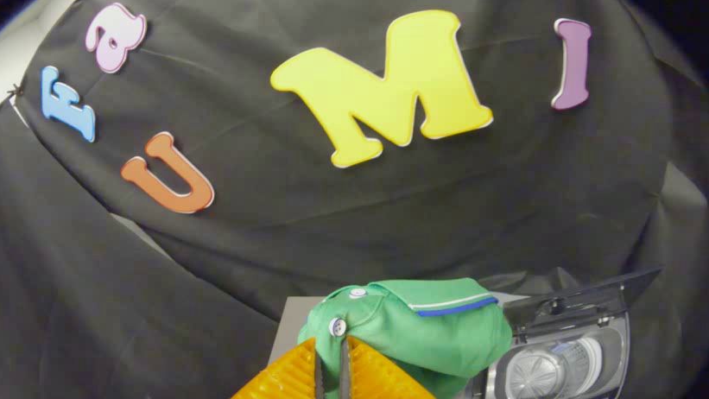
Q1. For the spot at (x=567, y=197) and the spot at (x=159, y=232), which is farther from the camera?
A1. The spot at (x=159, y=232).

Q2. What depth would a depth sensor at the camera report for the spot at (x=340, y=46)?
A2. ~403 mm.

Q3. Who is nearer to the camera, the spot at (x=375, y=46) or the spot at (x=338, y=209)?
A3. The spot at (x=375, y=46).

Q4. Depth of the spot at (x=310, y=194) from the viewer?
A4. ~712 mm.

Q5. Report the point-to-point distance between the spot at (x=375, y=46) and the spot at (x=340, y=46).
A5. ~57 mm.

Q6. What distance separates the spot at (x=536, y=159) from the camera?
A6. ~566 mm.

Q7. What's the length of the vector from the spot at (x=159, y=232) to the spot at (x=338, y=209)?
A7. ~717 mm.

